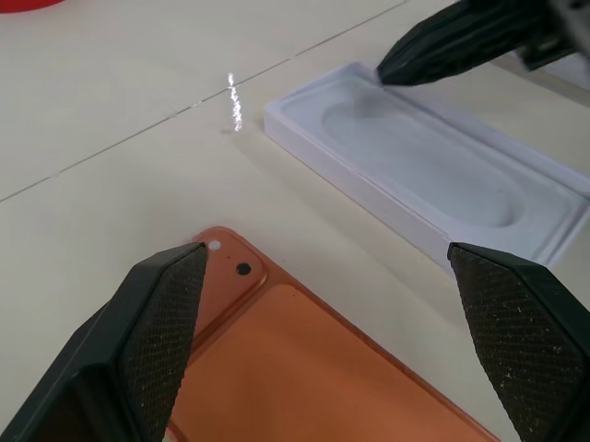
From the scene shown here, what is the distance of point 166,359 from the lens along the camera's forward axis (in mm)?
72

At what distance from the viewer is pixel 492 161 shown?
0.219 meters

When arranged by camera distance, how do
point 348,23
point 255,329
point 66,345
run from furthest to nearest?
point 348,23, point 255,329, point 66,345

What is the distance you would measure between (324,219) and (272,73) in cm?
14.3

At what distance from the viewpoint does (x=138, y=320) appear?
0.061 meters

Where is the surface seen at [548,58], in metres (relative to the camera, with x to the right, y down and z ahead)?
(0.123, -0.080, 0.174)

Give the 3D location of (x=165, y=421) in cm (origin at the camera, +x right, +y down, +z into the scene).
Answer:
(-2.6, 4.0, 7.2)

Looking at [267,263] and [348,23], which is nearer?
[267,263]

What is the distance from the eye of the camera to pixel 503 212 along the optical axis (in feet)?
0.643

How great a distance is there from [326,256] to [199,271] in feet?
0.310

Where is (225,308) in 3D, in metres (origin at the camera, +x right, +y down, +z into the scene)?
(-0.029, 0.036, 0.152)

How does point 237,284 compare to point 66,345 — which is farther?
point 237,284

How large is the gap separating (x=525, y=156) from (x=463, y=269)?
16.1 centimetres

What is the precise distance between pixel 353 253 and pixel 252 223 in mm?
55

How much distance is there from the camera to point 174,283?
78 millimetres

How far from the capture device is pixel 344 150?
21.1 centimetres

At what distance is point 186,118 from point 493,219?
7.80 inches

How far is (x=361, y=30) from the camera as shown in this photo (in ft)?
1.077

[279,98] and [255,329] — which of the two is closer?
[255,329]

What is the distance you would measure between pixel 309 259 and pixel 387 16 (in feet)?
0.943

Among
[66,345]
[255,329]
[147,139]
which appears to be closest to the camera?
[66,345]

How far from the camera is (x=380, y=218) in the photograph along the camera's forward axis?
0.198 meters

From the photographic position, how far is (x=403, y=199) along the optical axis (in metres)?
0.189
